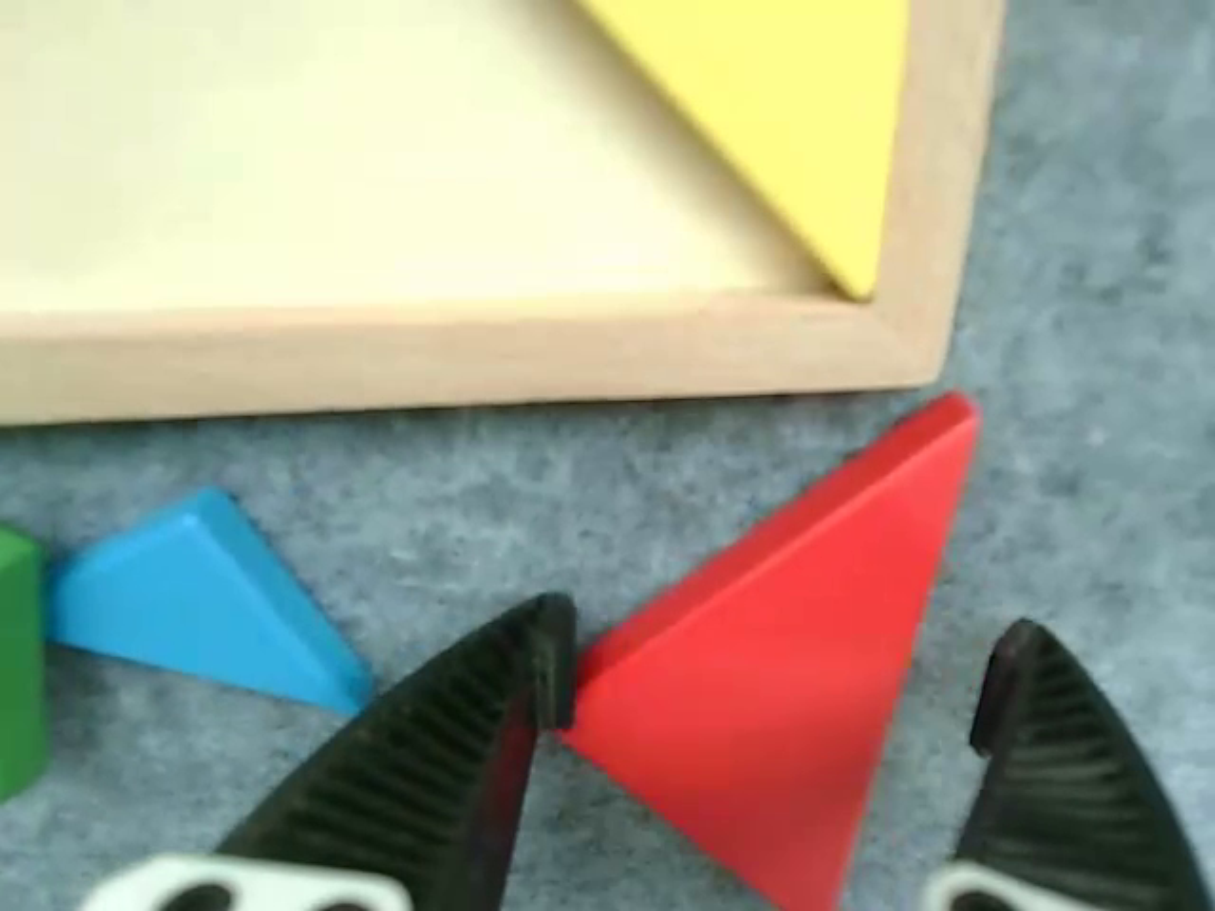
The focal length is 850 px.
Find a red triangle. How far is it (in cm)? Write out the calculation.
Position in the image: (798, 703)
Edge pixels: (664, 591), (908, 663)
Span in the image = √((908 − 664)² + (663 − 591)²) = 254 px
Physical span ≈ 3.3 cm
Distance = focal length × physical span / span in the image = 850 × 3.3 / 254 = 11.0 cm
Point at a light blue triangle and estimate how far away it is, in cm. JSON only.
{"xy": [200, 604], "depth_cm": 10.3}
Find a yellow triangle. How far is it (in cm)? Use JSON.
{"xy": [767, 105], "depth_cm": 8.0}
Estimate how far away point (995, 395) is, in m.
0.106
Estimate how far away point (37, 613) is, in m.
0.098
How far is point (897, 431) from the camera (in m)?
0.105
